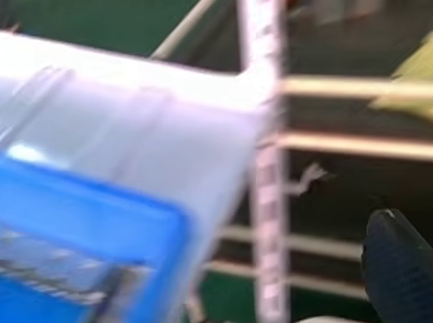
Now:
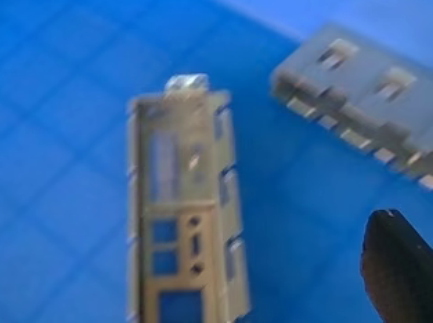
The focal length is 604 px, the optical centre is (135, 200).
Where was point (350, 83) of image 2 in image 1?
out of view
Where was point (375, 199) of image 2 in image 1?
[13, 293]
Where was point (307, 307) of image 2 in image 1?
out of view
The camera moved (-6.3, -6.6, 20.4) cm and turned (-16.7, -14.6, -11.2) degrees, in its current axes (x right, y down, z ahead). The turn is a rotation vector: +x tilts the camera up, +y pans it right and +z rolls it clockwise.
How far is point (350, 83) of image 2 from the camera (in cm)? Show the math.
Match in image 1: out of view, so can't triangulate
Depth by eye ~ 23.0 cm
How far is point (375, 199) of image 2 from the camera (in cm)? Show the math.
Match in image 1: (13, 293)
Lens distortion: small
Without the rotation = (13, 293) rotated by (16.7, 14.6, 11.2) degrees = (170, 106)
Shift in x = 170 - 375 = -205 px
Pixels from centre = 170 - 135 = 35 px
Depth = (focal length * move right - pixels from centre * move ahead) / shift = (604 * (-6.3) - 35 * 20.4) / (-205) = (-3805.2 - 714) / (-205) = -4519.2 / (-205) = 22.0 cm
